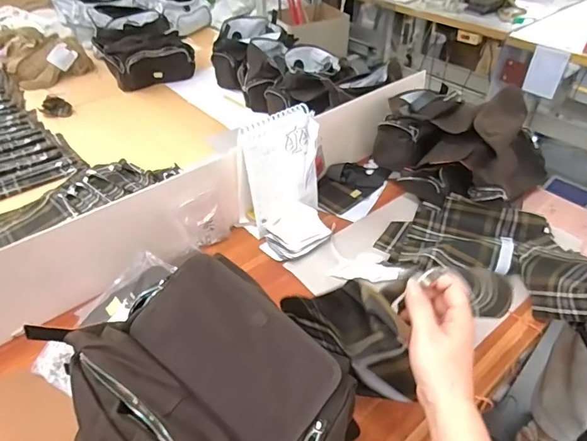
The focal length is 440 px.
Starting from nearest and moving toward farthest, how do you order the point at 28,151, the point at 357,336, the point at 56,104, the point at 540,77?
the point at 357,336
the point at 28,151
the point at 56,104
the point at 540,77

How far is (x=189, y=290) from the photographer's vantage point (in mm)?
508

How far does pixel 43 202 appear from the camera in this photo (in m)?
0.99

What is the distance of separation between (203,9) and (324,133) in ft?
3.88

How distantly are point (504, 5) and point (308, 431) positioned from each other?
2.25m

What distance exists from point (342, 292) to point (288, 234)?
17.89 inches

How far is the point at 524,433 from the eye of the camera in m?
1.32

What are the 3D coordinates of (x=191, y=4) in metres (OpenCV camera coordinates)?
(-0.429, -0.912, 1.834)

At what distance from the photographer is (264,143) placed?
2.797ft

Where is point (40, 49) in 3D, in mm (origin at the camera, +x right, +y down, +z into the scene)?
(-916, -619, 1576)

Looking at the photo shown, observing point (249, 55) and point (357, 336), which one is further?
point (249, 55)

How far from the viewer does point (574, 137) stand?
2.25 meters

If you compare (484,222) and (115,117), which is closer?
(484,222)

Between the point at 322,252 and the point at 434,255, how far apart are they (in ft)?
0.74

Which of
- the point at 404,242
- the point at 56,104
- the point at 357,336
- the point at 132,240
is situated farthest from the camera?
the point at 56,104

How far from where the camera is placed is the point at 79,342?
501mm

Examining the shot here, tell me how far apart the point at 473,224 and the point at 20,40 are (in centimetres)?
180.8

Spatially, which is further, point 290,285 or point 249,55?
point 249,55

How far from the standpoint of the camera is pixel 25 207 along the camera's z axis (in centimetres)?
100.5

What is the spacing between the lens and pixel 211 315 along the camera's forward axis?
0.50 meters

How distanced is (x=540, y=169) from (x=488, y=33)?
121.3 centimetres

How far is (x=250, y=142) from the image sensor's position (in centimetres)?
82.9

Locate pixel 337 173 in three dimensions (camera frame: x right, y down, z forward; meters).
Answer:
(0.109, -0.117, 1.087)
